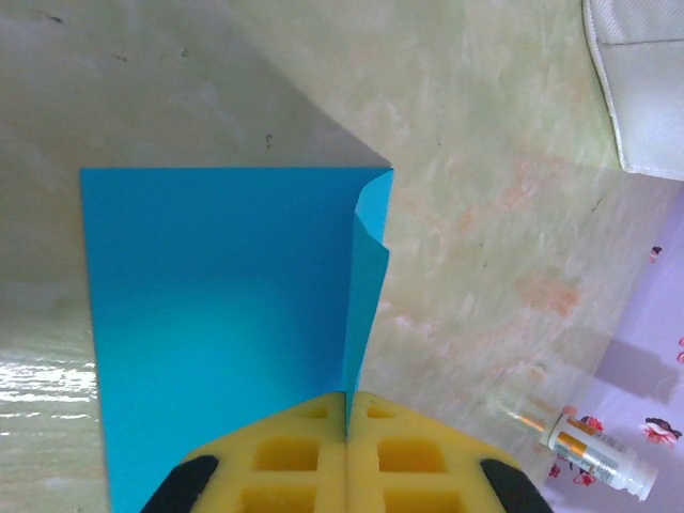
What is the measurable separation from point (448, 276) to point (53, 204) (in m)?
0.17

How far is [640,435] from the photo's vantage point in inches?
24.28

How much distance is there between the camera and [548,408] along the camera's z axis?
1.561 ft

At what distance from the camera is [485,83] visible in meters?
0.17

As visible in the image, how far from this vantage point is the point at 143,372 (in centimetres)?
10.6

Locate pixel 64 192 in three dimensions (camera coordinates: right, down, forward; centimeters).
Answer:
(-5.6, -1.3, 8.4)

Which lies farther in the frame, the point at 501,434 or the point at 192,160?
the point at 501,434

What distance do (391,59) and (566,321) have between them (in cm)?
35.7

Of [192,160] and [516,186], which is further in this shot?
[516,186]

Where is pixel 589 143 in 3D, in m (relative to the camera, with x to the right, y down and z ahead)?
(0.170, -0.077, 0.286)

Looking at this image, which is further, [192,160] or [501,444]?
[501,444]

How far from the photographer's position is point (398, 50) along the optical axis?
13.4cm

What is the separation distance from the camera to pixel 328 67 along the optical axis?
11.8cm

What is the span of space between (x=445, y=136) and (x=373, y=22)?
2.27 inches

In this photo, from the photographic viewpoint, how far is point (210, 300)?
112 mm

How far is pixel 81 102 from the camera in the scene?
0.08 m

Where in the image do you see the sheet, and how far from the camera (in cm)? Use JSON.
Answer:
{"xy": [214, 310], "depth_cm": 11.4}

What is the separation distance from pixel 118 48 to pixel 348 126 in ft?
0.22
